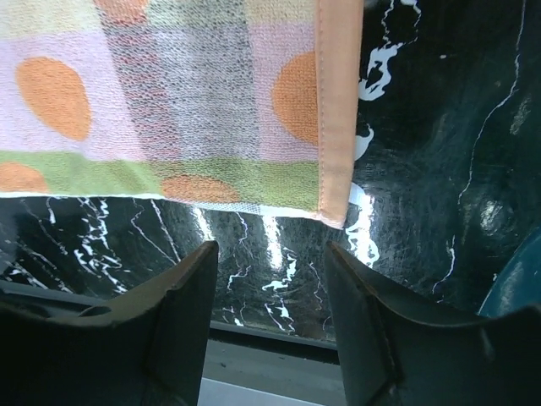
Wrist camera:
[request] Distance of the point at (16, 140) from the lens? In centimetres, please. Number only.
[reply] 19.3
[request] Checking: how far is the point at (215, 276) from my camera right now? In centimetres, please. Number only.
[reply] 14.3
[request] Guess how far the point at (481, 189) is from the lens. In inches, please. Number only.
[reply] 5.8
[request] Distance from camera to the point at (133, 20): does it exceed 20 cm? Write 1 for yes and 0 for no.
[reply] 0
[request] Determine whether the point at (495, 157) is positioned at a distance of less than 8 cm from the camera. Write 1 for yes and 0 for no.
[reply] 0
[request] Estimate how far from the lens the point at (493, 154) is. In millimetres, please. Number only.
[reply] 136
